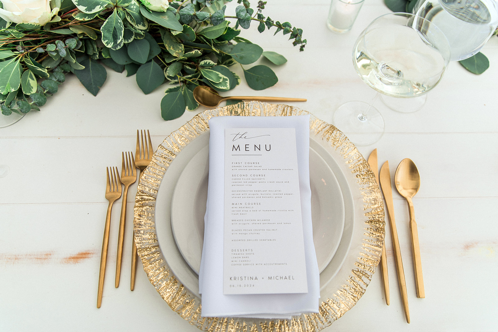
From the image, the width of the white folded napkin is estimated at 12 cm.
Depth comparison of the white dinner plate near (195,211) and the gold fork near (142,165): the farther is the gold fork.
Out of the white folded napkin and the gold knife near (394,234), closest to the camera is the white folded napkin.
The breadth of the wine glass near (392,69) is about 12 cm.
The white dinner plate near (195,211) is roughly 23 cm across.
